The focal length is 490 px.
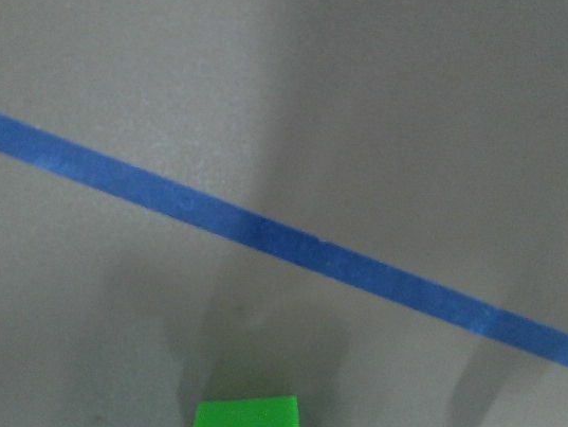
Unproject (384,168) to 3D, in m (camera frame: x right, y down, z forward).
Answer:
(0.027, -0.012, 0.133)

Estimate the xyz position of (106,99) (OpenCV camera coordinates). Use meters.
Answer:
(-0.046, -0.029, 0.125)

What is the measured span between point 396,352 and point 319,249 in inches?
1.61

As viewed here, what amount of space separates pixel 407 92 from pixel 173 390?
0.362 ft

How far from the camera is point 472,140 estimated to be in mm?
131

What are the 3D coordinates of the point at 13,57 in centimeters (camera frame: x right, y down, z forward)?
(-6.8, -3.9, 12.1)

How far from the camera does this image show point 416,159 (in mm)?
132

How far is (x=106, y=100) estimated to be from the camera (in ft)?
0.41

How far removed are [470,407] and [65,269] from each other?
0.13 metres

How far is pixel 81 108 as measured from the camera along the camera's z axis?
0.12 metres

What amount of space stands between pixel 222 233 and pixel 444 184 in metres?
0.06

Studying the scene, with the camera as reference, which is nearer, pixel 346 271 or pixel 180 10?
pixel 180 10

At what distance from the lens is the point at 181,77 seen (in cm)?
12.4

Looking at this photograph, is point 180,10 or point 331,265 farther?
point 331,265

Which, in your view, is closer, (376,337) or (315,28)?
(315,28)

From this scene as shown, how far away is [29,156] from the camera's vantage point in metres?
0.13

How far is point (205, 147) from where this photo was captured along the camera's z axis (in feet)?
0.42

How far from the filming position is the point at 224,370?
5.83 inches

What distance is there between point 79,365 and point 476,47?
0.14 meters

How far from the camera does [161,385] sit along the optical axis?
149mm
